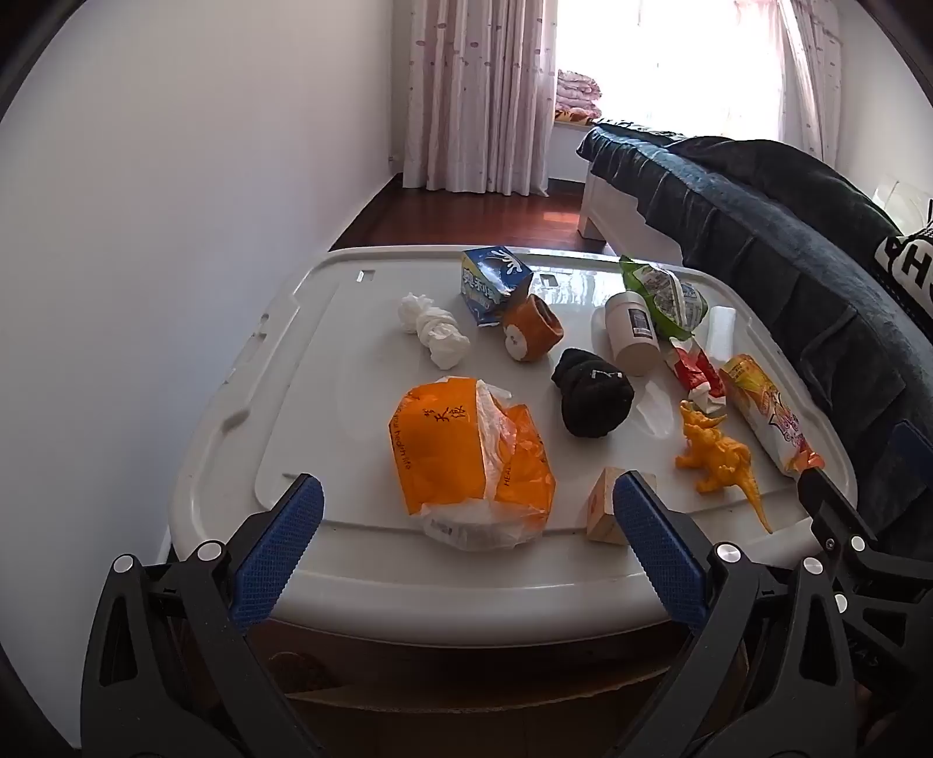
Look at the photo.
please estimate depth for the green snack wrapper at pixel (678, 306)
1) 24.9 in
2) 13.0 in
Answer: 2) 13.0 in
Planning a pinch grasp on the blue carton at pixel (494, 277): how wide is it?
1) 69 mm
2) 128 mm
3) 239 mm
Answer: 1) 69 mm
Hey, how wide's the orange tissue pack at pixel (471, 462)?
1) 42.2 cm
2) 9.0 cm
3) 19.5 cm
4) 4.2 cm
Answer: 2) 9.0 cm
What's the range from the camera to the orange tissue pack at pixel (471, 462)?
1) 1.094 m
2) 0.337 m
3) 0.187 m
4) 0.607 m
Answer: 3) 0.187 m
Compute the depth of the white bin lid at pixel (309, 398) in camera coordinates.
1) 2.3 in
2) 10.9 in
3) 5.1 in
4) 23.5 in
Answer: 2) 10.9 in
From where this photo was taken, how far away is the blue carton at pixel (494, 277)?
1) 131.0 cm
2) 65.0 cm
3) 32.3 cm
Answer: 3) 32.3 cm
